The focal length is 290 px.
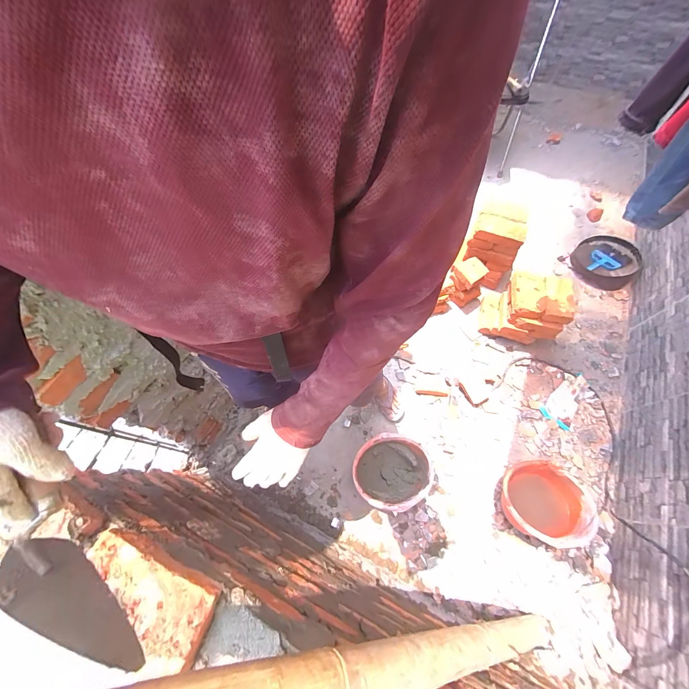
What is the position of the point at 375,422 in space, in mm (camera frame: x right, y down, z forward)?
(125, 315, 1181)

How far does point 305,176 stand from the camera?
0.531 ft

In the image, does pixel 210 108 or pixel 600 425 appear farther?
pixel 600 425

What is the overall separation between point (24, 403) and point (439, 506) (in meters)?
1.119

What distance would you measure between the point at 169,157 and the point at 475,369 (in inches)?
51.77

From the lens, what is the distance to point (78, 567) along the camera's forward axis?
32.2 centimetres

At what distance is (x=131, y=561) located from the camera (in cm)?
41.2

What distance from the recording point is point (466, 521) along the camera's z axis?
1.012 m

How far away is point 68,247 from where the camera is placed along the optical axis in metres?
0.194

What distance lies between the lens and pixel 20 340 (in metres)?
0.318

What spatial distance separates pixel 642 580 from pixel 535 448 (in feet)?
1.329

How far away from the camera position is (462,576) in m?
0.942

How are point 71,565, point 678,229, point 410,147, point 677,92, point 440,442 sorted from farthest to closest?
point 678,229 → point 440,442 → point 677,92 → point 71,565 → point 410,147

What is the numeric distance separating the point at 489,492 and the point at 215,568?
3.046 feet

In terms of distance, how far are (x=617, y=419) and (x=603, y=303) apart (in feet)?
2.011

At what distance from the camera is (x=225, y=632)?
1.329 ft

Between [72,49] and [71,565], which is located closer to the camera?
[72,49]

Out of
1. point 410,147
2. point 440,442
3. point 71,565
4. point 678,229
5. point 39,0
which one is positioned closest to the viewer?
point 39,0

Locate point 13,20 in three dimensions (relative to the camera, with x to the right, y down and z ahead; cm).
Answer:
(-11.7, -11.5, 10.4)

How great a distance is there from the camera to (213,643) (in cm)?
40.1

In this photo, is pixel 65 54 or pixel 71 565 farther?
pixel 71 565

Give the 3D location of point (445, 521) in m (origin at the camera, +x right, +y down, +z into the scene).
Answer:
(0.350, 0.613, 1.019)

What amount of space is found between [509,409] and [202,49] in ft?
4.389
